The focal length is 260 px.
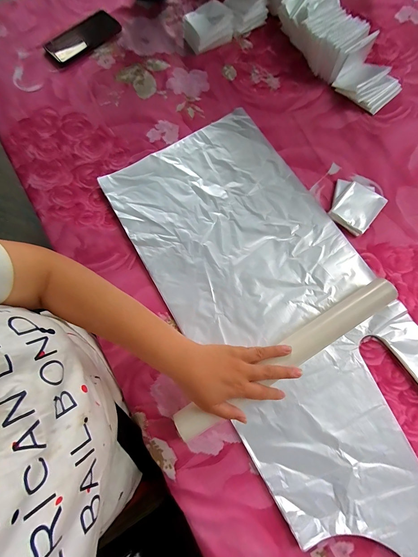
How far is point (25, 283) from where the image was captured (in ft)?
0.88

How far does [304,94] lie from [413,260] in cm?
37.7

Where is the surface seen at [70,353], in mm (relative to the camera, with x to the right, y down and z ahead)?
(-144, 78, 270)

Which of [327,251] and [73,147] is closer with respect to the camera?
[327,251]

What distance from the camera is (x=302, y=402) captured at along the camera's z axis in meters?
0.37

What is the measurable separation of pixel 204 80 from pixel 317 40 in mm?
218

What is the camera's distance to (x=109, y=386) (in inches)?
15.31

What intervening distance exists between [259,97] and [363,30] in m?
0.20

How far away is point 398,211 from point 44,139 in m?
0.66

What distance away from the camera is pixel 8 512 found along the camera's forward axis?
17.3cm

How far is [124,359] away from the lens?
39.4 cm

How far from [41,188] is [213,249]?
338 millimetres

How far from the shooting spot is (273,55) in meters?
0.54

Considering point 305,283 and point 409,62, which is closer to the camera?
point 305,283

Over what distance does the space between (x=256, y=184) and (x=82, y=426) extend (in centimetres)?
43.0

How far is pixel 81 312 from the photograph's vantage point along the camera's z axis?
0.956 feet

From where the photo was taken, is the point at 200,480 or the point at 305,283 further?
the point at 305,283

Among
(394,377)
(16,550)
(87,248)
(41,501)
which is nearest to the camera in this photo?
(16,550)

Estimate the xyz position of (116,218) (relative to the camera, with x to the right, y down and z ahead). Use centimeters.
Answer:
(-16.2, -10.5, 46.1)

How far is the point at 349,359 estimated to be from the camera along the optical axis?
380mm

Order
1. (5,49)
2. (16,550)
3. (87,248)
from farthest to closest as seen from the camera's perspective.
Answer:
(5,49), (87,248), (16,550)

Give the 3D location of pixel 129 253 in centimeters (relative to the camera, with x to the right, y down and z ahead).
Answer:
(-13.6, -4.2, 44.7)

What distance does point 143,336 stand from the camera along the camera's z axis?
1.014ft
